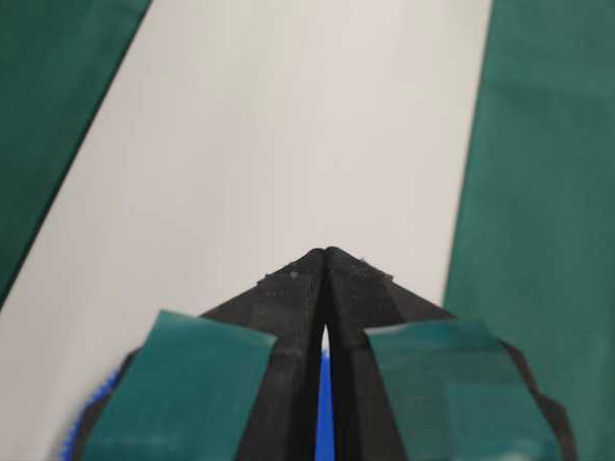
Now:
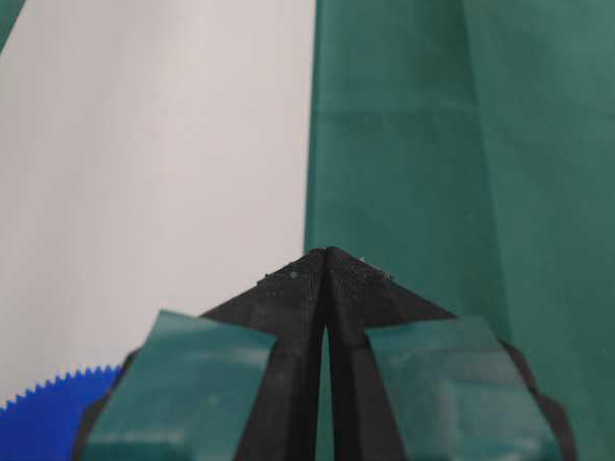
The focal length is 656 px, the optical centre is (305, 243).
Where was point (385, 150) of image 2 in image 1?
[551, 134]
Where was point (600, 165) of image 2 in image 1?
out of view
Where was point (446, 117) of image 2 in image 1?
out of view
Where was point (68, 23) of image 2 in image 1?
out of view
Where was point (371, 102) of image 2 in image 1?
[542, 77]
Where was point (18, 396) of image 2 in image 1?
hidden
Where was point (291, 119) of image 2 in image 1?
[454, 84]
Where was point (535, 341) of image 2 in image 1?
out of view
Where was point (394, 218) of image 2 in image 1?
[551, 212]
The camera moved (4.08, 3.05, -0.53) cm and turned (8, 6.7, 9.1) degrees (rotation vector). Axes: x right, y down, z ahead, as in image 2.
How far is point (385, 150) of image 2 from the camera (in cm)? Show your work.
Same point in image 1: (551, 134)
Lens distortion: small
With the camera's turn undone = (551, 134) rotated by (-8, -6.7, -9.1) degrees = (452, 199)
Parallax in x = 452 - 385 = 67 px
Pixels from centre = 452 - 305 = 147 px
Depth = (focal length × move right - pixels from centre × move ahead) / parallax = (656 × 4.08 - 147 × (-0.53)) / 67 = (2676.48 - (-77.91)) / 67 = 2754.39 / 67 = 41.1 cm
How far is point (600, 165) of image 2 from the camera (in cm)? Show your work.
Same point in image 1: out of view, so can't triangulate
Depth ≈ 40.7 cm
